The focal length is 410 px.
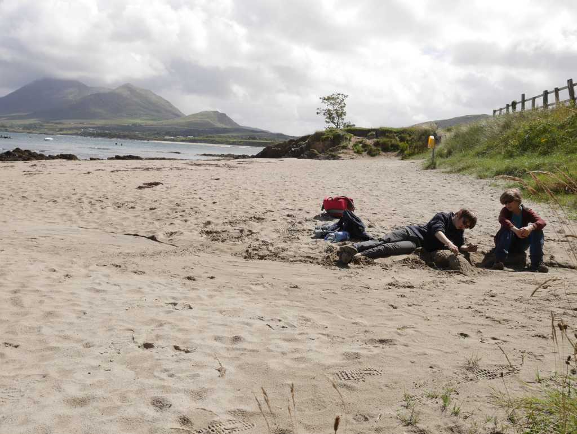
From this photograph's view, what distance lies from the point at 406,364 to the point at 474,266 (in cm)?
334

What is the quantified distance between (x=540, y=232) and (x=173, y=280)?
514 centimetres

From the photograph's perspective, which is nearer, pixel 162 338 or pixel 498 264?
pixel 162 338

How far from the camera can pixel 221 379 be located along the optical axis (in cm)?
299

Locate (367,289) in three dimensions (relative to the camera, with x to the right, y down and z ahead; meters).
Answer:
(0.97, 0.89, 5.08)

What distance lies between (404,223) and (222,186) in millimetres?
6159

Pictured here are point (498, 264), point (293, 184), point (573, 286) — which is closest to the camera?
point (573, 286)

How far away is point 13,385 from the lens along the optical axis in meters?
2.84

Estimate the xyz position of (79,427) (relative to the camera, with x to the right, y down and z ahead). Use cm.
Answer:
(-125, 125, 245)

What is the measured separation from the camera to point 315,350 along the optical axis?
11.3 ft

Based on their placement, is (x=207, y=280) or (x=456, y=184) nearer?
(x=207, y=280)

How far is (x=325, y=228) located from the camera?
7457 millimetres

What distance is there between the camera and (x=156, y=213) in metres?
8.91

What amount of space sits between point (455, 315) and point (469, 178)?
11.7 meters

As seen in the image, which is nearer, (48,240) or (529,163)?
(48,240)

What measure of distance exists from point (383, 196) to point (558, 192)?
4220 millimetres

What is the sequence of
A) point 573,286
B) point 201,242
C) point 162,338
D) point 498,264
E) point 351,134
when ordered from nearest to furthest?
point 162,338
point 573,286
point 498,264
point 201,242
point 351,134

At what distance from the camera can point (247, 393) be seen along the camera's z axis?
2836 millimetres

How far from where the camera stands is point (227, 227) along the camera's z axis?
312 inches

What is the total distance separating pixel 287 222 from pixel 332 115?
4941 cm

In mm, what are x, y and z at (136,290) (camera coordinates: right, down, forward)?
(-1793, 862, 4828)

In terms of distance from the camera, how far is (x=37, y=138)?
2790 inches

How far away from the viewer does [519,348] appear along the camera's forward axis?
343 centimetres
